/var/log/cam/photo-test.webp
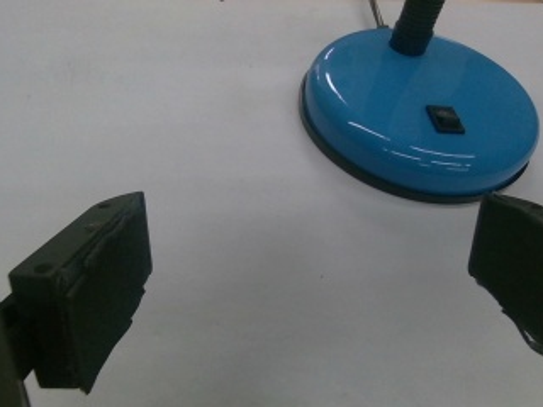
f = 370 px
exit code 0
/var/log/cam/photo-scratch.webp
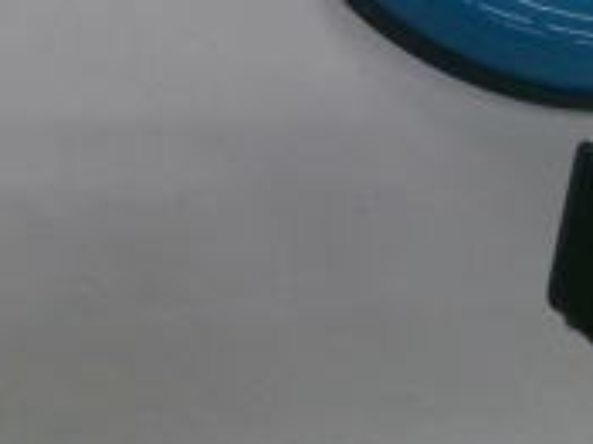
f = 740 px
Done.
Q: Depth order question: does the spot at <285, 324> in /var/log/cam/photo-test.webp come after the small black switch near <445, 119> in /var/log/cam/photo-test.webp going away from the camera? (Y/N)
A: N
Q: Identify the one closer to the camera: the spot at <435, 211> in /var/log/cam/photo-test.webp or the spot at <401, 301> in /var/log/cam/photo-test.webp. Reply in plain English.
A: The spot at <401, 301> in /var/log/cam/photo-test.webp, it seems.
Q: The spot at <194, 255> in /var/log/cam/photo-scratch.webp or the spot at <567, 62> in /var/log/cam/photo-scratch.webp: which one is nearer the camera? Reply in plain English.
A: The spot at <194, 255> in /var/log/cam/photo-scratch.webp, it seems.
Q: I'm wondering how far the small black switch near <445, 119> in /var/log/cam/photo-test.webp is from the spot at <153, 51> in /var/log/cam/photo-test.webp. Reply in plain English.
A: Approximately 196 mm.
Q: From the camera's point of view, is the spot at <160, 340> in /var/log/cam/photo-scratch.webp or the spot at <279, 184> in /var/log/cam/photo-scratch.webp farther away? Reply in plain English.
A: The spot at <279, 184> in /var/log/cam/photo-scratch.webp is further.
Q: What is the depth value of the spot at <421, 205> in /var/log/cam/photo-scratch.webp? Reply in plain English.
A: The camera is 198 mm from the spot at <421, 205> in /var/log/cam/photo-scratch.webp.
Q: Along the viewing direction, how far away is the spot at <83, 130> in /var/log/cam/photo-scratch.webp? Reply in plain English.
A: The camera is 181 mm from the spot at <83, 130> in /var/log/cam/photo-scratch.webp.
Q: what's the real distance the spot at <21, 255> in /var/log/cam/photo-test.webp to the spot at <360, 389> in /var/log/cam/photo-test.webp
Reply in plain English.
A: approx 150 mm
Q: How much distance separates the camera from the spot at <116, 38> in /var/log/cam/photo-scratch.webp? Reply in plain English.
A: About 202 mm from the camera.
